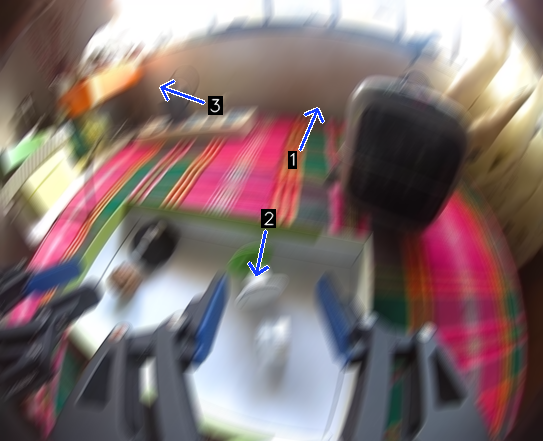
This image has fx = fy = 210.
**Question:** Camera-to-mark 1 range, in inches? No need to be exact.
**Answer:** 16 in

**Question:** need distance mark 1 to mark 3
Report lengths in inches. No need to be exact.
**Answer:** 17 in

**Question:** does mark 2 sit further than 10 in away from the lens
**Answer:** no

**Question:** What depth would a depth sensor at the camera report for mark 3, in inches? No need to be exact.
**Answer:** 16 in

